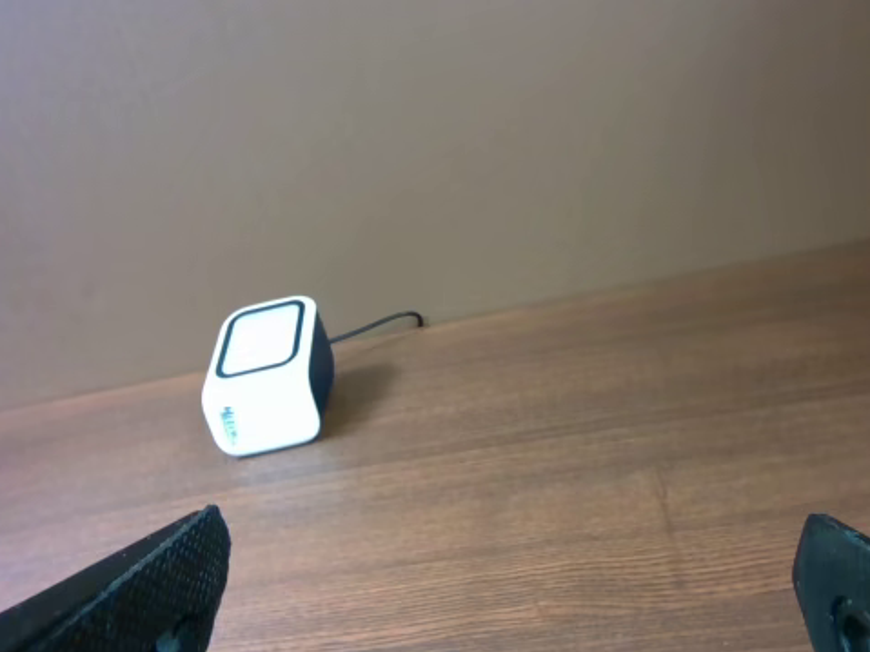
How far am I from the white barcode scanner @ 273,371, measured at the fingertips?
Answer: ~16.3 inches
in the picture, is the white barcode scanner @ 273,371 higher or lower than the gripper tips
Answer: higher
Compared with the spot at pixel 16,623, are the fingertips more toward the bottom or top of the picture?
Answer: top
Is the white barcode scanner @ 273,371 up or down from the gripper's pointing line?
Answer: down
